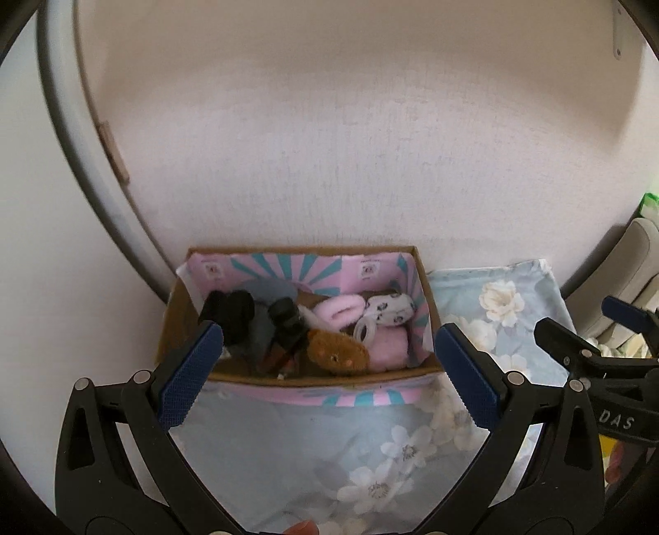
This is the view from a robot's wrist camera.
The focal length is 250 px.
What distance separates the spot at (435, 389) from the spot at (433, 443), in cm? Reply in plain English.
In the real scene, the spot at (435, 389) and the spot at (433, 443) are separated by 9 cm, point to point.
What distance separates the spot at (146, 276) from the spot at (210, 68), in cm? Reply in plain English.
In the real scene, the spot at (146, 276) and the spot at (210, 68) are separated by 31 cm, point to point.
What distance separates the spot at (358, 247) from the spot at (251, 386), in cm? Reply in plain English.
In the real scene, the spot at (358, 247) and the spot at (251, 386) are separated by 21 cm, point to point.
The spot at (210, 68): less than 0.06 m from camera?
no
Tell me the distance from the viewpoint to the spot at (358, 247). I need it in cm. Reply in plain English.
The spot at (358, 247) has a depth from the camera of 32 cm.
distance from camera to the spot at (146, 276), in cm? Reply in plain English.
In this image, the depth of the spot at (146, 276) is roughly 32 cm.
